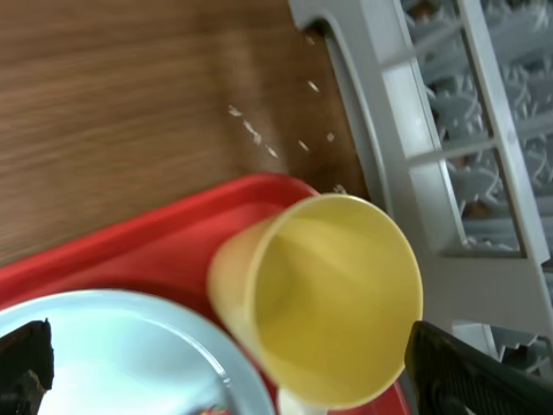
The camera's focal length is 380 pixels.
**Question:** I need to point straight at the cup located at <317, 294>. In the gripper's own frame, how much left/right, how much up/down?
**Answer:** Right 4.5 centimeters / down 5.2 centimeters

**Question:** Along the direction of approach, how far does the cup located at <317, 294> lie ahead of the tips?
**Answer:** 8.3 centimeters

